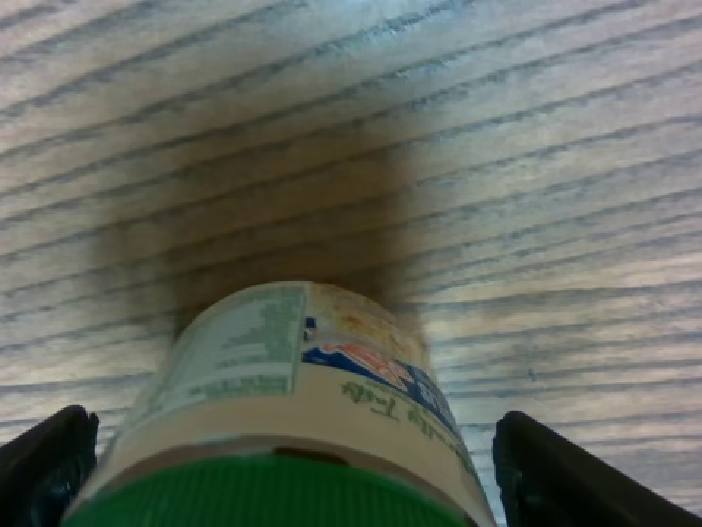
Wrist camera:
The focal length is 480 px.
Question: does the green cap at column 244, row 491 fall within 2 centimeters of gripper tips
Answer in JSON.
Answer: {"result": false}

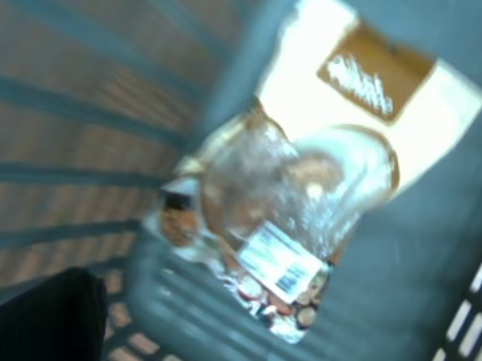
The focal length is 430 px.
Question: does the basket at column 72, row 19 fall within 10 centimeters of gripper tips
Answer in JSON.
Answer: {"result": false}

